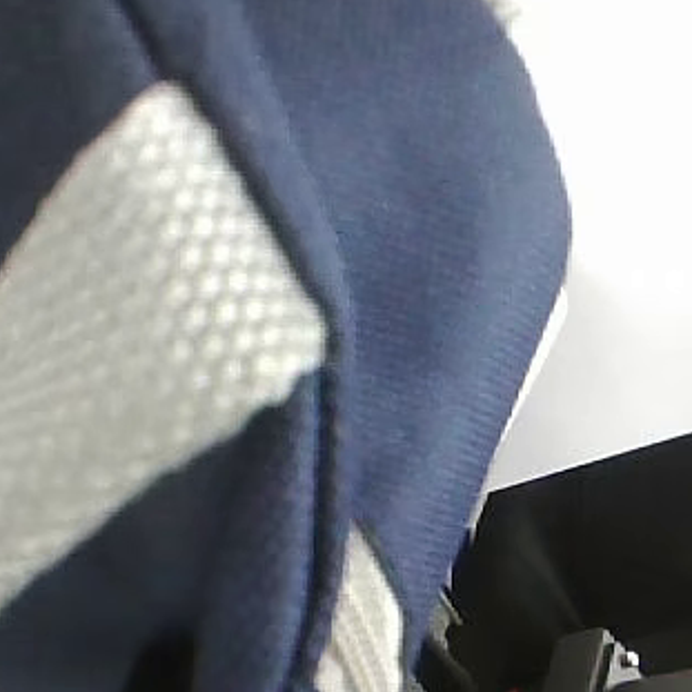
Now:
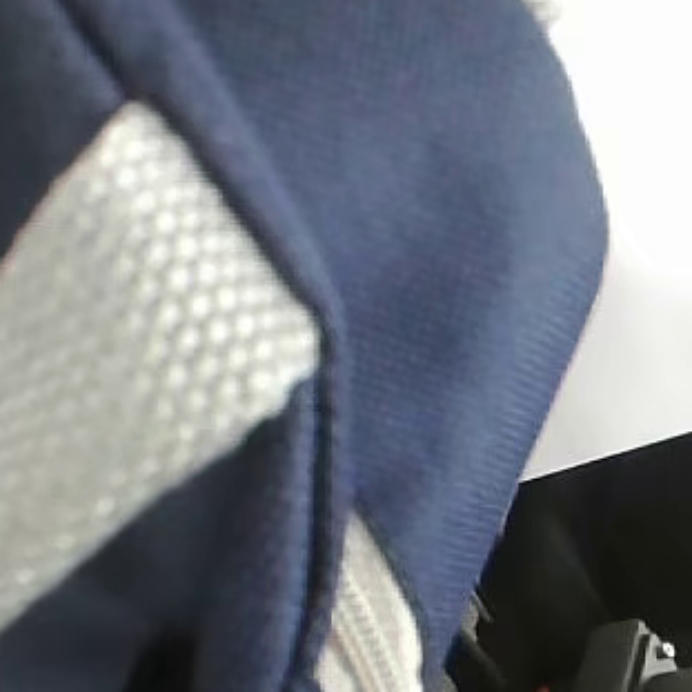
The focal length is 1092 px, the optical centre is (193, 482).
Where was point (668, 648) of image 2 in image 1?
[632, 657]
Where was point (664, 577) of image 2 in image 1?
[632, 582]
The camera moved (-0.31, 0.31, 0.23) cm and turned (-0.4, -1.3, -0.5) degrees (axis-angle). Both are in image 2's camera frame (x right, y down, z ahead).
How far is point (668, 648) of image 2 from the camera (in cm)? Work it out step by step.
Same point in image 1: (632, 657)
Lens distortion: small
Corrected for the turn = (632, 657) rotated by (0.4, 1.3, 0.5) degrees = (659, 655)
Disparity in x = 659 - 668 = -9 px, too small to triangulate
Depth by eye ≈ 50.0 cm
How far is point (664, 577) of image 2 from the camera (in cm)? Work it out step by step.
Same point in image 1: (632, 582)
Lens distortion: small
Corrected for the turn = (632, 582) rotated by (0.4, 1.3, 0.5) degrees = (660, 579)
Disparity in x = 660 - 664 = -4 px, too small to triangulate
Depth by eye ≈ 108.2 cm
